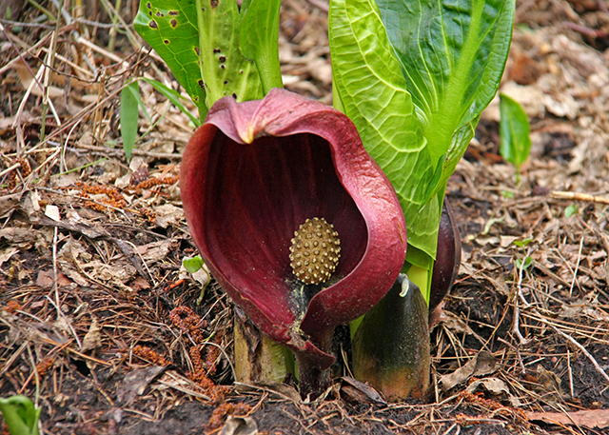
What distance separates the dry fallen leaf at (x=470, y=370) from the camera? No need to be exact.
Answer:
29 cm.
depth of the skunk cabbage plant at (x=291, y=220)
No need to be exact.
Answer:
27 cm.
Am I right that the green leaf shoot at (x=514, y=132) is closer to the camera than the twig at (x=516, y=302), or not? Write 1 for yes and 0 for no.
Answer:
0
